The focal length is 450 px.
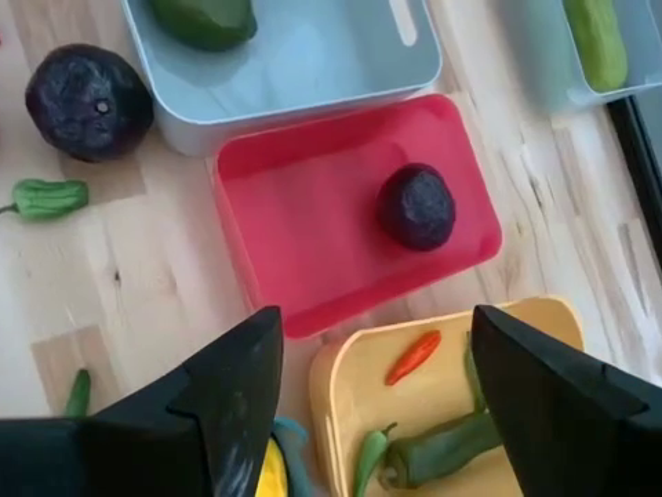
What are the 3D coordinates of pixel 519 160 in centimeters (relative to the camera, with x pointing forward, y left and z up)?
(43.5, -18.4, 8.6)

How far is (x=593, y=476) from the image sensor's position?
0.063 meters

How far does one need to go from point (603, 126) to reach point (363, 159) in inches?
12.00

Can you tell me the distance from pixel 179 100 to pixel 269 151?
78 millimetres

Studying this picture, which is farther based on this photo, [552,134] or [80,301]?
[552,134]

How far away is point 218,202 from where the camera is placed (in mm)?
292

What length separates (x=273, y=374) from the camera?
9.3cm

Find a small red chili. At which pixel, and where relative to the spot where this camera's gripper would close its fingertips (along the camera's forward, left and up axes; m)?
[415,355], offset (0.242, -0.054, -0.064)

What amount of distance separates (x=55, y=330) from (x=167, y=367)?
70mm

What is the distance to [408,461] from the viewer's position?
31.3cm

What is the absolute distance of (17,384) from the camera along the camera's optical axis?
0.264 m

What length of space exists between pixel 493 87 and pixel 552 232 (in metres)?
0.154

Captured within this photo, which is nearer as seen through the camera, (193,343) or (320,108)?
(320,108)

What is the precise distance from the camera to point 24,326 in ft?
0.881

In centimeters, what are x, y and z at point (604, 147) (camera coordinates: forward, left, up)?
(48.5, -30.0, 11.1)

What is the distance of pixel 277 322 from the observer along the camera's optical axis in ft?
0.319

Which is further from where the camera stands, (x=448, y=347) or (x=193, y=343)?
(x=448, y=347)

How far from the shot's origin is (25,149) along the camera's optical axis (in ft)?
0.922
